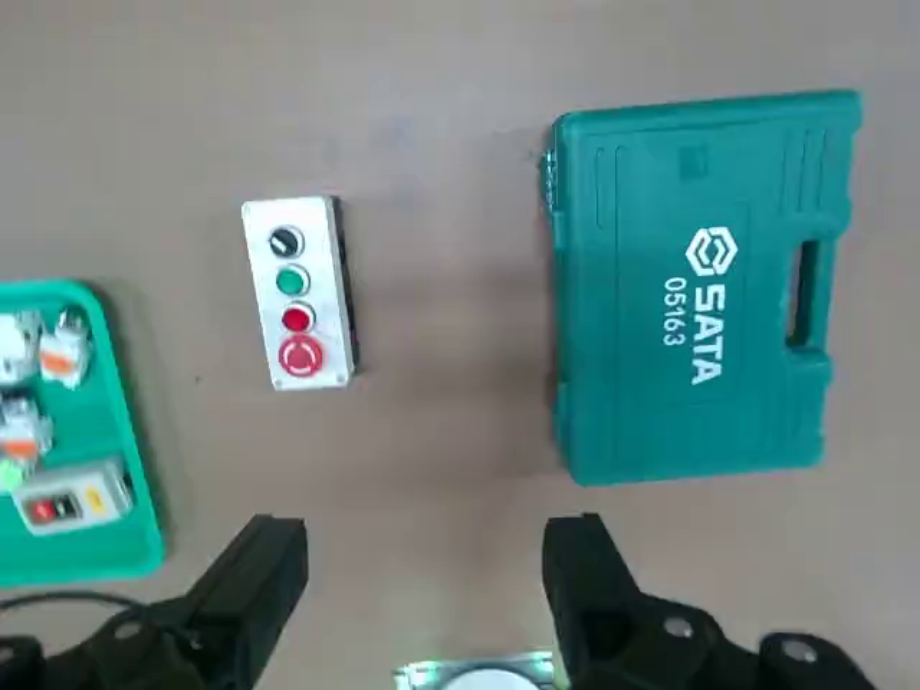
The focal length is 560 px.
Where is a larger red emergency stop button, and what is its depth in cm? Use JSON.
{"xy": [302, 351], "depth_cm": 49.0}
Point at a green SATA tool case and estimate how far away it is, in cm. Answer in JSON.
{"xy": [700, 214], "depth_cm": 47.0}
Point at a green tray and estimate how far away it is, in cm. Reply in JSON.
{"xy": [91, 416], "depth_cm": 58.5}
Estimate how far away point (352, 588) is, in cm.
65.9
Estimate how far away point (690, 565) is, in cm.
65.9
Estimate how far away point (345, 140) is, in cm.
51.4
